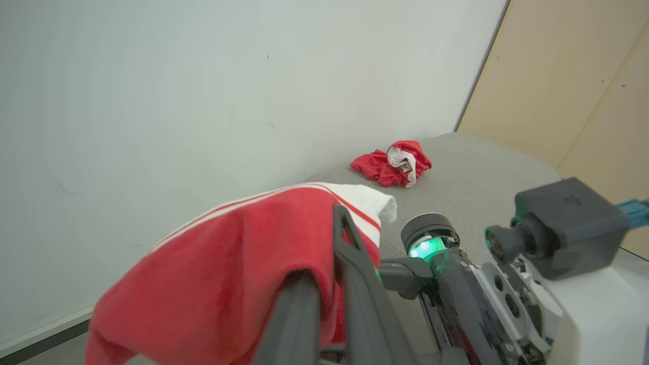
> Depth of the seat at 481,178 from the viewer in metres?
0.720
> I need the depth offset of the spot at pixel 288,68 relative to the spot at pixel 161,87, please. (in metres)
0.164
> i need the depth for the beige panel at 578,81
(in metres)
1.179
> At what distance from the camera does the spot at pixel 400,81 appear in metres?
0.978
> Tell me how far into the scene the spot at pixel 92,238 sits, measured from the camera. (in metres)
0.490
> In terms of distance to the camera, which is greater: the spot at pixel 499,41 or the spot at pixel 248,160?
spot at pixel 499,41
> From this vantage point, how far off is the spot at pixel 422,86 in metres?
1.107
